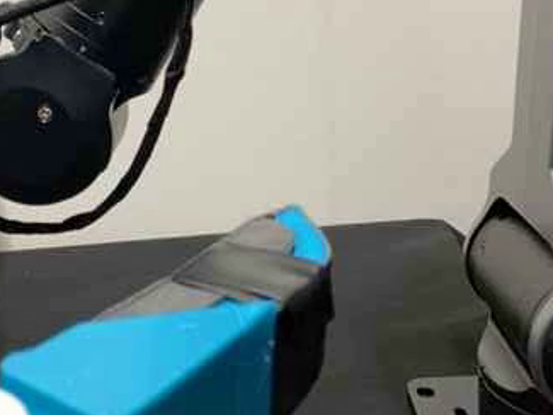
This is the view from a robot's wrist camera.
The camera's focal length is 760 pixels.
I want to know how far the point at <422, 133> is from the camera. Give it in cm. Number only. 75.6
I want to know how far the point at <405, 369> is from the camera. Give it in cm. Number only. 52.2
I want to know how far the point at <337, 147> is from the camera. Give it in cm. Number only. 74.3
